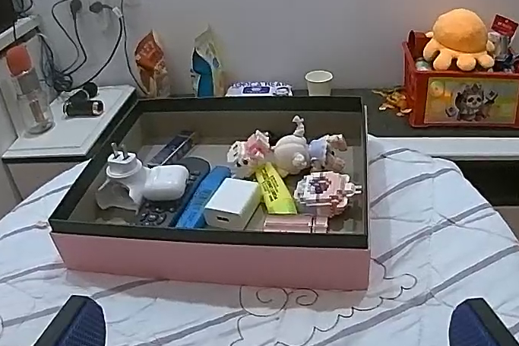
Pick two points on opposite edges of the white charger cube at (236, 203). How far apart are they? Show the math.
Actual size ≈ 4.7 cm
Opposite edges: (207, 201), (257, 206)
Size in the image = √((257 - 207)² + (206 - 201)²) = 50 px
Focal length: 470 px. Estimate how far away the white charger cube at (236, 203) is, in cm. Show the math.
Depth = focal length · actual size / size in the image = 470 · 4.7 / 50 = 44.2 cm
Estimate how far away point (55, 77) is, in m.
1.408
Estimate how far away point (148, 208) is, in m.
0.452
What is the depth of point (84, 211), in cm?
44.4
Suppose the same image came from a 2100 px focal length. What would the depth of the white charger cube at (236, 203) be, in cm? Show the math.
Depth = focal length · actual size / size in the image = 2100 · 4.7 / 50 = 197.4 cm
